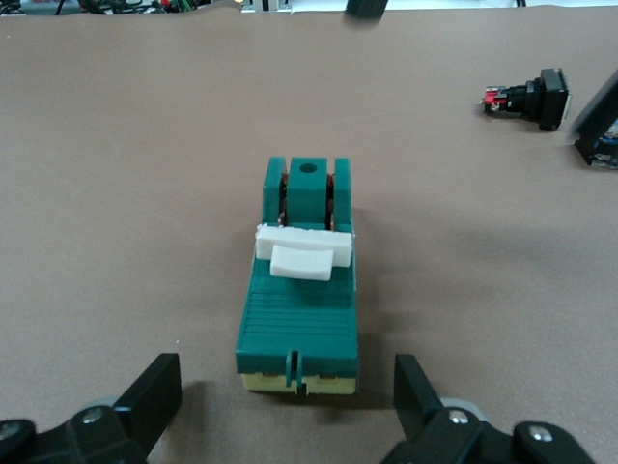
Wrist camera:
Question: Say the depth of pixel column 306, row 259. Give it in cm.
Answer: Maybe 14.1 centimetres.

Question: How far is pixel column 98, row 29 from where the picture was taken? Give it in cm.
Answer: I'd say 54.4 centimetres.

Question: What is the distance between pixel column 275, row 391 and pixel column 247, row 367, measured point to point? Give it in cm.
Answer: ~2.2 centimetres

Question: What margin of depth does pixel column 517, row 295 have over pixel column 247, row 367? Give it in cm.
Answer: Pixel column 517, row 295 is farther by 5.1 centimetres.

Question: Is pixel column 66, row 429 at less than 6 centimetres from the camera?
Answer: no

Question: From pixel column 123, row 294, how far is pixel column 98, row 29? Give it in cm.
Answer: That's roughly 53.4 centimetres.

